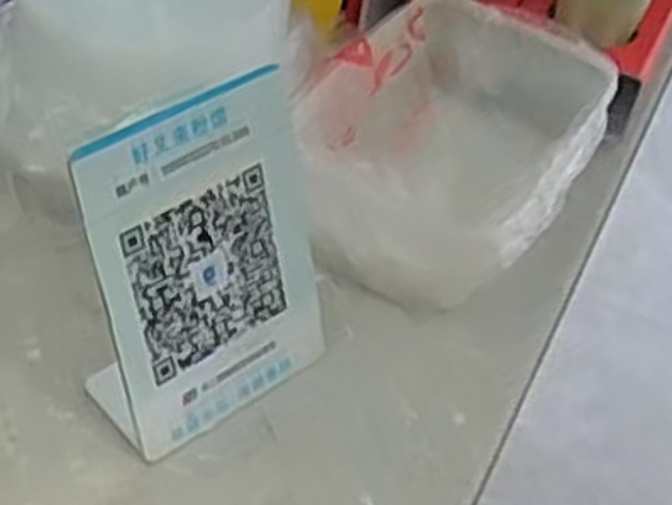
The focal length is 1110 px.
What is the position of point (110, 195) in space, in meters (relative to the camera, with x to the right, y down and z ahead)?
(-0.094, -0.024, 0.456)

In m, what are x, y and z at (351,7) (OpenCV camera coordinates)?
(0.010, -0.167, 0.761)

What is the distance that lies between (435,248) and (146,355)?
17.3 centimetres

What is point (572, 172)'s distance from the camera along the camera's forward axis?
0.654 metres

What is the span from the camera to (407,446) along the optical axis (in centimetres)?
54.6

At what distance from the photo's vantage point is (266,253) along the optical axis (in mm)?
529

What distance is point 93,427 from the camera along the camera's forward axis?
521 millimetres

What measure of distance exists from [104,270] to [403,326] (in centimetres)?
19.6

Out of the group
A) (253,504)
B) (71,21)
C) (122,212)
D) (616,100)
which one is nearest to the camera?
(122,212)

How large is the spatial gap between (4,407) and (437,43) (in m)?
0.378

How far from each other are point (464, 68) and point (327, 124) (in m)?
0.129

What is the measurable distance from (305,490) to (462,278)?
0.477 ft

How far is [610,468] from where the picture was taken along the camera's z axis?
175.7 cm

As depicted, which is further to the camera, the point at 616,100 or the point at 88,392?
the point at 616,100

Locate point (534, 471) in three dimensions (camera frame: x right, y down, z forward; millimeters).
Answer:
(299, 333, 1715)

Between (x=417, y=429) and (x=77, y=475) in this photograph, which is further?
(x=417, y=429)

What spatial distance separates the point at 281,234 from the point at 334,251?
67mm

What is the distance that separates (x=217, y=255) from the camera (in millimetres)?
507

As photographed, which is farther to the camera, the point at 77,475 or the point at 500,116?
the point at 500,116

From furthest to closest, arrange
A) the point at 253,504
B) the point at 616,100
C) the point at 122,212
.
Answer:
the point at 616,100 → the point at 253,504 → the point at 122,212

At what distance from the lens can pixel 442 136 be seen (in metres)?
0.722

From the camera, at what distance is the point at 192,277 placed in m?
0.498

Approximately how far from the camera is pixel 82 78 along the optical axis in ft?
1.861
